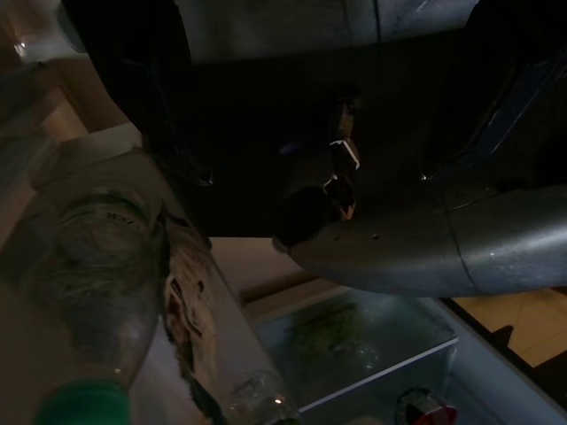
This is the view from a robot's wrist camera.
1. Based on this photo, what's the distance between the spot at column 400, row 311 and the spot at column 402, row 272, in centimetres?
Close to 54.2 cm.
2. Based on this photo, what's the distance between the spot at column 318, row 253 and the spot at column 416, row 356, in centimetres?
Close to 41.4 cm.
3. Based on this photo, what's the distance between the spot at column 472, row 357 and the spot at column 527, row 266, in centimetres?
Close to 52.1 cm.
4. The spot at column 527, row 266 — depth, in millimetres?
Around 252 mm.
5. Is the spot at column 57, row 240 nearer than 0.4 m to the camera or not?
Yes
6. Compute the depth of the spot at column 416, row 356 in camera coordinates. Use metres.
Maybe 0.669 m.
